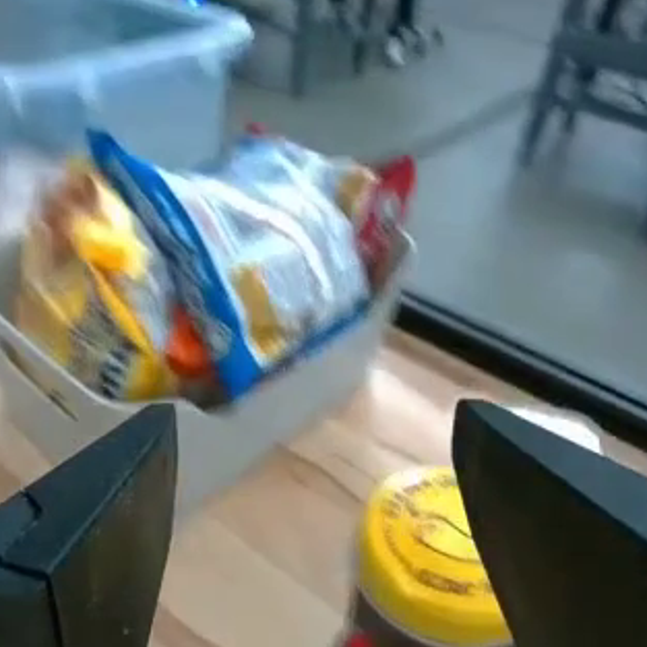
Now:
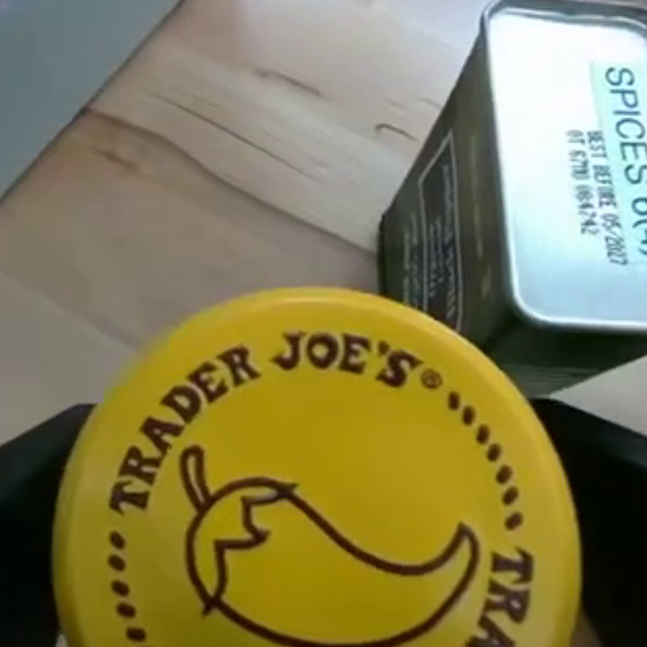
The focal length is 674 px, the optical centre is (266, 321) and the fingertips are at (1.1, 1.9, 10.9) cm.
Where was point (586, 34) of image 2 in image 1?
[559, 423]
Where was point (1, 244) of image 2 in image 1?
[225, 511]
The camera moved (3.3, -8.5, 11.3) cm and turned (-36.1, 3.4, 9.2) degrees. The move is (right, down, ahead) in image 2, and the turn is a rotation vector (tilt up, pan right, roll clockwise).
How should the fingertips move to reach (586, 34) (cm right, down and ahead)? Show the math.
In image 1: (559, 423)
Lens distortion: small
With the camera's turn undone = (559, 423) rotated by (36.1, -3.4, -9.2) degrees = (524, -79)
Disparity in y = -79 - 34 = -113 px
Pixels from centre = -79 - 321 = -400 px
Depth = (focal length * move down - pixels from centre * move ahead) / disparity = (674 * (-8.5) - (-400) * 11.3) / (-113) = (-5729 - (-4520)) / (-113) = -1209 / (-113) = 10.7 cm
Right of the camera = (x - centre x) * depth / focal length = (586 - 266) * 10.7 / 674 = 5.1 cm
Down from the camera = (y - centre y) * depth / focal length = (34 - 321) * 10.7 / 674 = -4.6 cm
From the fingertips = (right, down, depth) - fingertips = (5.1, -4.6, 10.7) - (1.1, 1.9, 10.9) = (4.0, -6.5, -0.2) cm
Would the fingertips close on that exact spot? no
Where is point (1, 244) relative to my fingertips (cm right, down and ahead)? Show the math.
In image 1: (225, 511)
Lens distortion: small
With the camera's turn undone = (225, 511) rotated by (36.1, -3.4, -9.2) degrees = (178, 81)
Disparity in x = 178 - 1 = 177 px
Pixels from centre = 178 - 266 = -88 px
Depth = (focal length * move right - pixels from centre * move ahead) / disparity = (674 * 3.3 - (-88) * 11.3) / 177 = (2224.2 - (-994.4)) / 177 = 3218.6 / 177 = 18.2 cm
Right of the camera = (x - centre x) * depth / focal length = (1 - 266) * 18.2 / 674 = -7.2 cm
Down from the camera = (y - centre y) * depth / focal length = (244 - 321) * 18.2 / 674 = -2.1 cm
From the fingertips = (right, down, depth) - fingertips = (-7.2, -2.1, 18.2) - (1.1, 1.9, 10.9) = (-8.3, -4.0, 7.3) cm
Would the fingertips close on that exact spot? no
